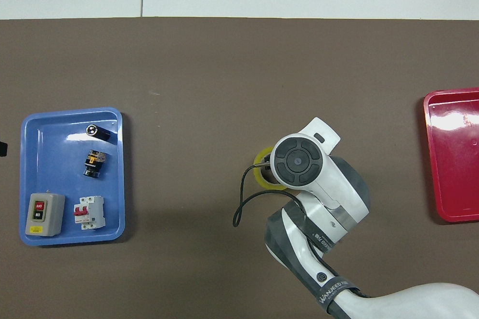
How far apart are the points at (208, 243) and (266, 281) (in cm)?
17.3
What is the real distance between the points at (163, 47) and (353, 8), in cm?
52.8
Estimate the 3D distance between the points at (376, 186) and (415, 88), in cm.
28.3
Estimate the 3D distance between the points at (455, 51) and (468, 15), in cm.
11.4
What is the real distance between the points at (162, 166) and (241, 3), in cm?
49.4
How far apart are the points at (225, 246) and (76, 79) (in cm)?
59.5
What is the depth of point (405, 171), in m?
0.850
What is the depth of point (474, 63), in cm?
88.2
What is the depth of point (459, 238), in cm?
83.6
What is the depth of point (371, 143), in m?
0.856
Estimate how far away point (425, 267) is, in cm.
82.2
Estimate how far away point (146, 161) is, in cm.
85.0
